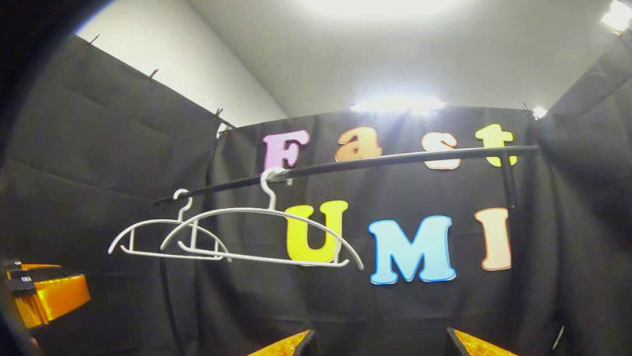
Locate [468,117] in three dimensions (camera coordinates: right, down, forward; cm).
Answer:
(76.5, -39.9, 116.4)

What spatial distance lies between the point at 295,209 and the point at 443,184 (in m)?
0.67

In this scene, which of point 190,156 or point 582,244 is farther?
point 190,156

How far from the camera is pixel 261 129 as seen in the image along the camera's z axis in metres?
1.52

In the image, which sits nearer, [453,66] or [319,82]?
[453,66]

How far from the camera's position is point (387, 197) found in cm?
106.0

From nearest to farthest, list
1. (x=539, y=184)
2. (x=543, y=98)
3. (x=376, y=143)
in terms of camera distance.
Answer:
1. (x=539, y=184)
2. (x=376, y=143)
3. (x=543, y=98)

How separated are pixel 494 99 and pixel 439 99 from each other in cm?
69.0

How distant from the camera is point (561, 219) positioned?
67.3cm

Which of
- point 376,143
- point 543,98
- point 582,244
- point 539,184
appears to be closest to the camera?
point 582,244

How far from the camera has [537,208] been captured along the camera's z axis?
78.5cm

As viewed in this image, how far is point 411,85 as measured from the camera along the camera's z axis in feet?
8.89

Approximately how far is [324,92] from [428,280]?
282.3 centimetres

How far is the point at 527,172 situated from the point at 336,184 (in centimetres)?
91.0

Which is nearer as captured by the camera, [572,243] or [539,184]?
[572,243]

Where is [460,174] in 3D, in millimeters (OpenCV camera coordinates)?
(624, -38, 1011)

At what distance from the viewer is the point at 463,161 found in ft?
3.41

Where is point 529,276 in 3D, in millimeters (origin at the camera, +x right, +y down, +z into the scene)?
(820, 408, 678)

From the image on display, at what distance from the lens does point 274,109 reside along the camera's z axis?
3311 mm

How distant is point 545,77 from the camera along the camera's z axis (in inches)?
71.07

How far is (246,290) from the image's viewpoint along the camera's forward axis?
0.96 metres

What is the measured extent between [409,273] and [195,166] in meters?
1.23

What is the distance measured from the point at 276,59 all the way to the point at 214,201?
209.7 cm
